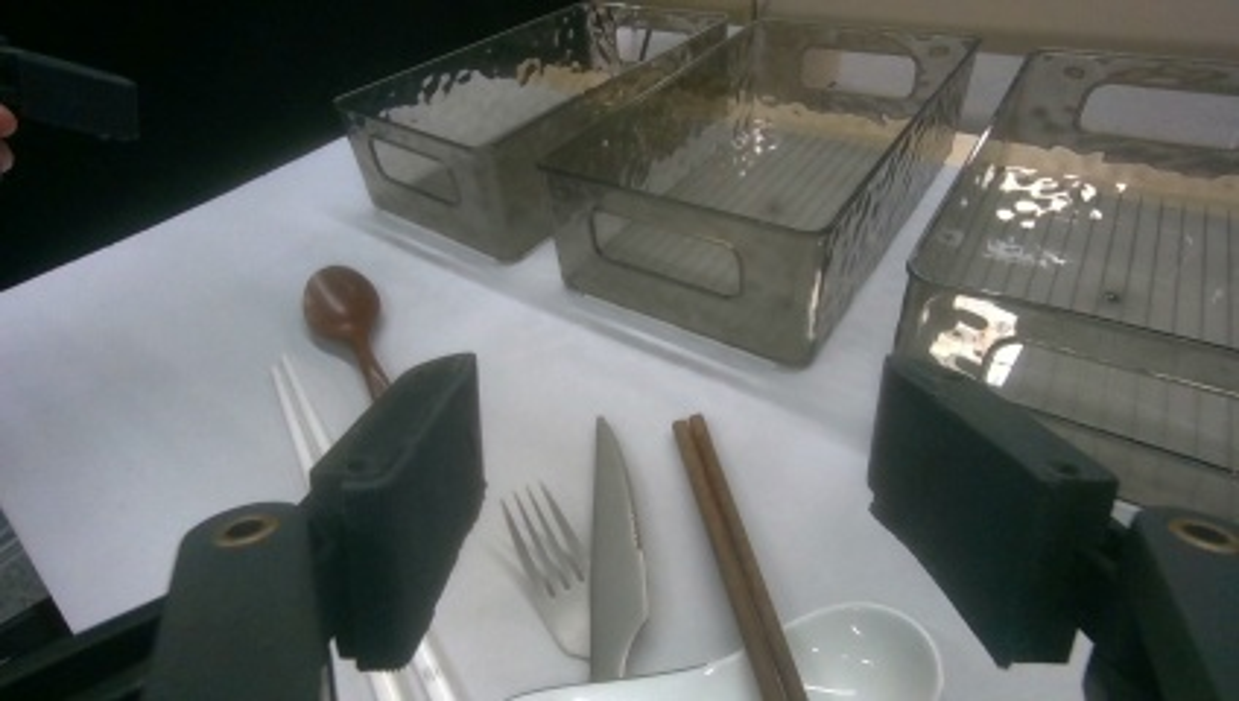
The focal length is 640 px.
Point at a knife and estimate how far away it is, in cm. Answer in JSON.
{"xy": [618, 568], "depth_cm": 22.7}
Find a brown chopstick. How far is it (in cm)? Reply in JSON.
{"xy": [767, 649], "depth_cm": 19.7}
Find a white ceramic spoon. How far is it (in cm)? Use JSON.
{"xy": [863, 649], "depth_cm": 19.3}
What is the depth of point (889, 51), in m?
0.431
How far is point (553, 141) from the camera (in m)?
0.376
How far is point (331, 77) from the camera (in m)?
0.693
